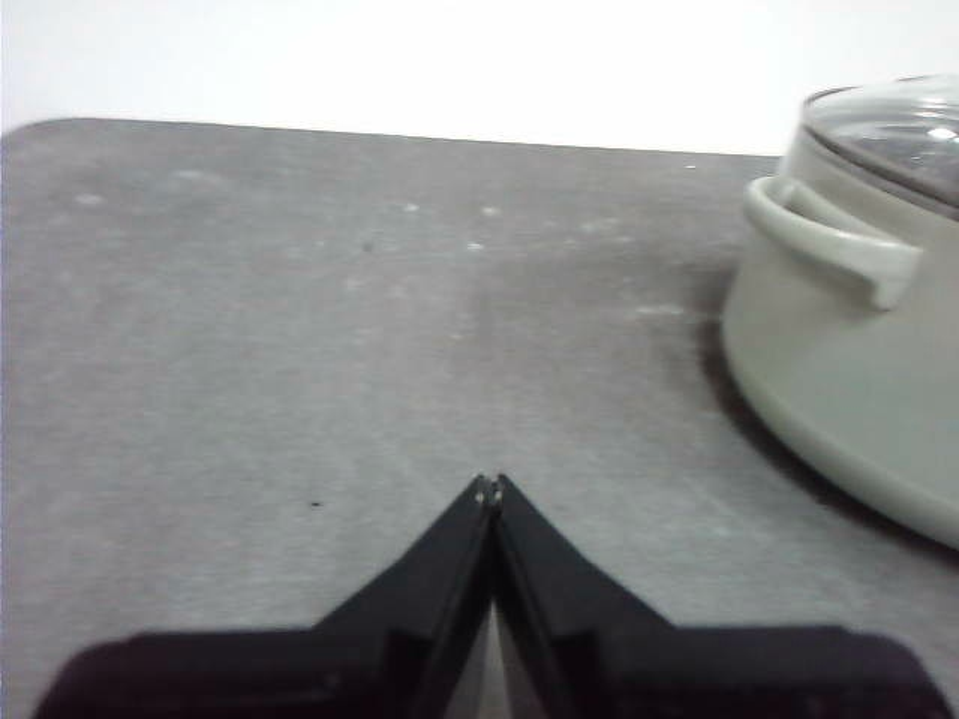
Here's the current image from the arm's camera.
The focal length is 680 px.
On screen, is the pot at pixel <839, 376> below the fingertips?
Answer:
No.
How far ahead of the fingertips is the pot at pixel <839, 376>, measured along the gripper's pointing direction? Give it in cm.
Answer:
13.4 cm in the pointing direction.
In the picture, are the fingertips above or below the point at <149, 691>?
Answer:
In the picture, the fingertips are above the point at <149, 691>.
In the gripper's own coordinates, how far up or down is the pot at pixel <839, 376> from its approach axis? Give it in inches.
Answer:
Move the gripper 1.1 in down.
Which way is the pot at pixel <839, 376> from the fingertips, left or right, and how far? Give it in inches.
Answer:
Best guess: 5.4 in right.
